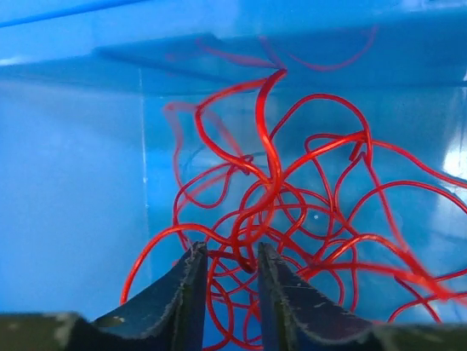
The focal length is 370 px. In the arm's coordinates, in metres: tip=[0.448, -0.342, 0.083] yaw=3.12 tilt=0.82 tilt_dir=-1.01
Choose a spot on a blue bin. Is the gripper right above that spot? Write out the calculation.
Blue bin: pixel (49, 89)
Spot straight below the gripper: (278, 226)
Gap right in the picture ≈ -0.085 m
Gap up in the picture ≈ 0.066 m
Picture right, in the arm's axes = (cos(yaw), sin(yaw)) = (cos(3.12), sin(3.12)) = (-1.000, 0.022)
Picture up, in the arm's axes = (-sin(yaw), cos(yaw)) = (-0.022, -1.000)
Move = gap right × picture right + gap up × picture up = -0.085 × (-1.000, 0.022) + 0.066 × (-0.022, -1.000) = (0.084, -0.068) m
Target = tip + move = (0.448, -0.342) + (0.084, -0.068) = (0.532, -0.410) m
Distance to move = √(0.084² + (-0.068)²) = 0.108 m
Lined up (within 0.02 m)? 0.108 ≥ 0.02, so no
